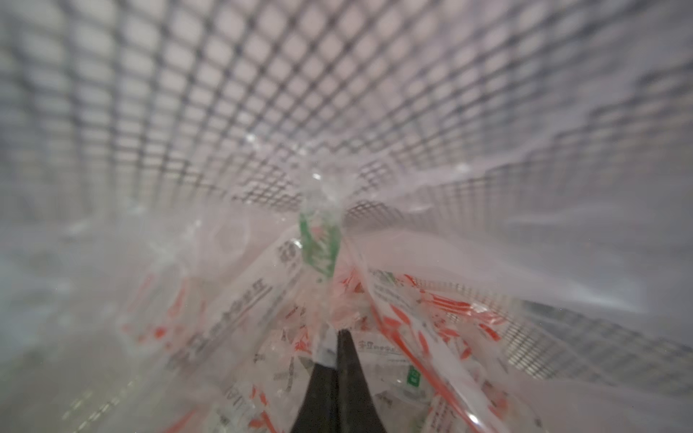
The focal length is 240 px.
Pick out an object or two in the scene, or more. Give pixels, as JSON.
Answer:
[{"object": "sleeve", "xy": [320, 244]}]

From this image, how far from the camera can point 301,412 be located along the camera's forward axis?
0.06m

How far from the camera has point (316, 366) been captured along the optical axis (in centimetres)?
7.5
